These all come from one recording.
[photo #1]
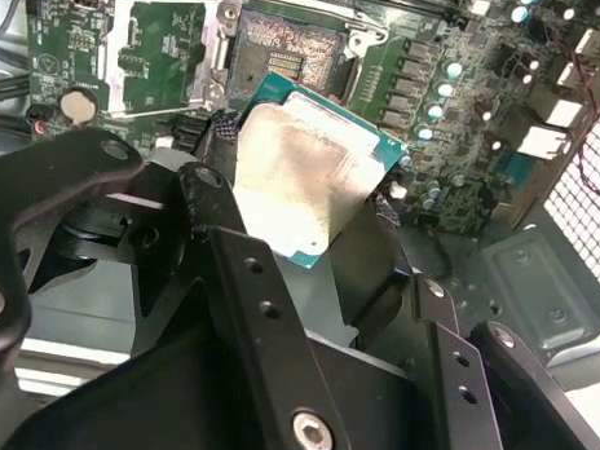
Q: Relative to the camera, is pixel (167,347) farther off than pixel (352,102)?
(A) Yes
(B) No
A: B
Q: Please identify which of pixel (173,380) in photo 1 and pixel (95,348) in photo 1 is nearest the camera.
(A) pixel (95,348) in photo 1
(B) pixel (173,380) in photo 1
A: B
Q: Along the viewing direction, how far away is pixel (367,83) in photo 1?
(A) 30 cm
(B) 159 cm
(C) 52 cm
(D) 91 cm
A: A
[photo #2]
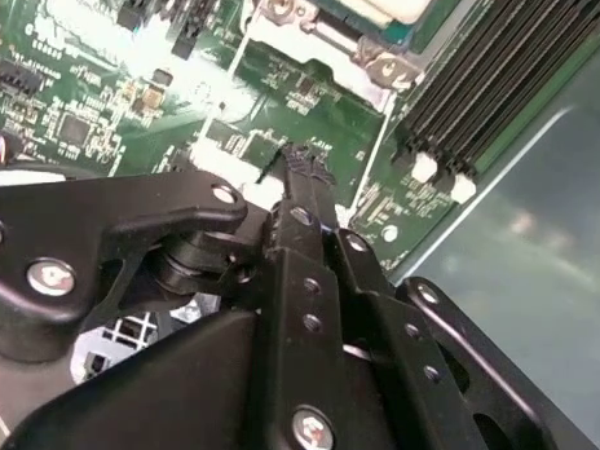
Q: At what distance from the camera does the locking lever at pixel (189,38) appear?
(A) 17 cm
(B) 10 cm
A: A
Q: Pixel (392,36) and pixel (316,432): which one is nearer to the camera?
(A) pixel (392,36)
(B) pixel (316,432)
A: B
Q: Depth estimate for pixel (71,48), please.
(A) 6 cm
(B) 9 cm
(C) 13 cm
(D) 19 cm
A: D
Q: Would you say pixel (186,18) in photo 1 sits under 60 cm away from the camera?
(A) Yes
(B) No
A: A
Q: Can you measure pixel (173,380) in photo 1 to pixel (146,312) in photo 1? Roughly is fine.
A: 4 cm
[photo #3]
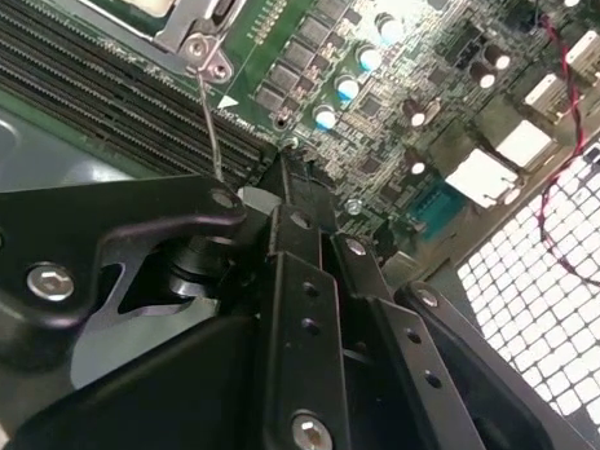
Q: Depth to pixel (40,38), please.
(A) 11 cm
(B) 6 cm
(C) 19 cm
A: C
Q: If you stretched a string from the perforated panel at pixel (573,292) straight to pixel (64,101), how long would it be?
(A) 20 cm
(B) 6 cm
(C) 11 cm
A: A
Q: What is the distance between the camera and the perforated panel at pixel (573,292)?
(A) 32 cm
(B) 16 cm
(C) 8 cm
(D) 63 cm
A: B
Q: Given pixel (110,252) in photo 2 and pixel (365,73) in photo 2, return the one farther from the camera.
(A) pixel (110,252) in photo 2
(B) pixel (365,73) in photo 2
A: B
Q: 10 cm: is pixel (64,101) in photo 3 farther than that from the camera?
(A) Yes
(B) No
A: A
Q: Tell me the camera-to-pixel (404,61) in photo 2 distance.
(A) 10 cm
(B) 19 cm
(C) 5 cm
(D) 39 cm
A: B
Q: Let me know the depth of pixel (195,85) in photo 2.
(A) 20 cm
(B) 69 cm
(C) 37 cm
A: A
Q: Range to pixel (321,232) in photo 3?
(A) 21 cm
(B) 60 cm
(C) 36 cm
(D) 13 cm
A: D
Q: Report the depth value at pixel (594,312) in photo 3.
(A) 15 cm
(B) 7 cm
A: A
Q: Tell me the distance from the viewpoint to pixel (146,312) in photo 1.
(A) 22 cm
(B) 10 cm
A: B
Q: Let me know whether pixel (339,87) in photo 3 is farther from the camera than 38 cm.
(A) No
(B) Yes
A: A
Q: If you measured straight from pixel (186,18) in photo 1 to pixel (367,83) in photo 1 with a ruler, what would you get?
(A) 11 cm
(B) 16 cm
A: A
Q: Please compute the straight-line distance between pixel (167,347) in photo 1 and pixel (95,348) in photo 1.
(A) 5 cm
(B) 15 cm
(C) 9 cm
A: B
